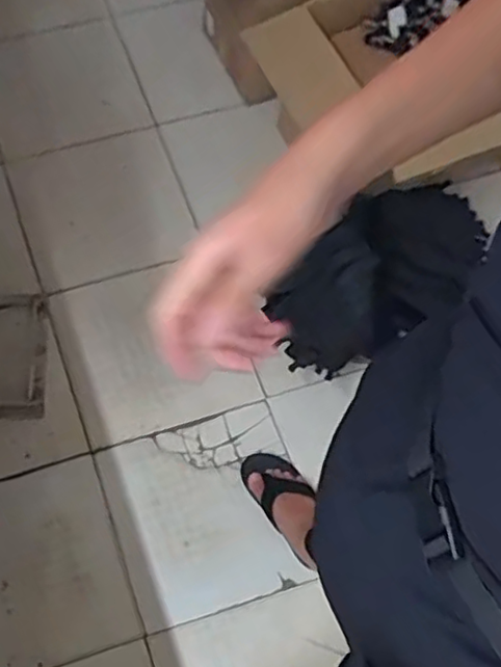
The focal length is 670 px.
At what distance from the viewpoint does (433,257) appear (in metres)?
1.60

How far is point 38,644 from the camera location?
1.19 meters

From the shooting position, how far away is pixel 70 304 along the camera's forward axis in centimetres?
154.7

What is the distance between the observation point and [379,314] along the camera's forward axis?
1.54 m

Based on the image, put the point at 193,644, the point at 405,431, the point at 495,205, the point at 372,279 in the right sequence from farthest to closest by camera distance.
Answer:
the point at 495,205, the point at 372,279, the point at 193,644, the point at 405,431

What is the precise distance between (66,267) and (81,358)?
0.28 m

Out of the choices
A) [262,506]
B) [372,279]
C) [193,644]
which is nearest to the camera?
[193,644]

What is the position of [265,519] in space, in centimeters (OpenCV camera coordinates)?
(3.2, 38.6, 134.6)

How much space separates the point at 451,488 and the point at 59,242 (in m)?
1.44

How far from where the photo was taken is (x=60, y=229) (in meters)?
1.66

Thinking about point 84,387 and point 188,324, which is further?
point 84,387

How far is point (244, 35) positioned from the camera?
59.52 inches

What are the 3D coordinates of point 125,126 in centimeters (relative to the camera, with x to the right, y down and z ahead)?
(-33.1, -52.5, 182.0)

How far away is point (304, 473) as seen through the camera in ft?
4.61

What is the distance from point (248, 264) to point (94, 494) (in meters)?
1.08

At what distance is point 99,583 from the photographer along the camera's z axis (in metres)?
1.26

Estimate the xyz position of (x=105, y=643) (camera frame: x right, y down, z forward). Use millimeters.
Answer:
(-282, 606, 1206)

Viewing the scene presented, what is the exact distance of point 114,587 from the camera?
4.114 ft

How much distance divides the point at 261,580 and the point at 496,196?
3.349 ft

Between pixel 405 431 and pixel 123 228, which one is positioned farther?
pixel 123 228

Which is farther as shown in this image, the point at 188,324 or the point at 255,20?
the point at 255,20

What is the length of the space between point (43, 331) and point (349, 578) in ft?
3.86

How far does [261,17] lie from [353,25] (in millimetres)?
256
